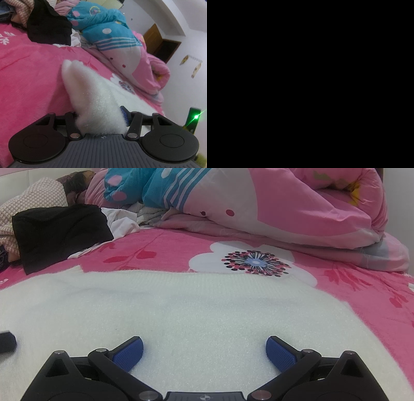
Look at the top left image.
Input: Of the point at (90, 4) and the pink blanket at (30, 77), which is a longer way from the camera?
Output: The point at (90, 4).
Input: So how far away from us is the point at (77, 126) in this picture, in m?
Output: About 0.073 meters.
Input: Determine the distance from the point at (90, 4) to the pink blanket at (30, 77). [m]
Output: About 0.792 meters.
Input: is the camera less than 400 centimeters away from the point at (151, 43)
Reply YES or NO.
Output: YES.
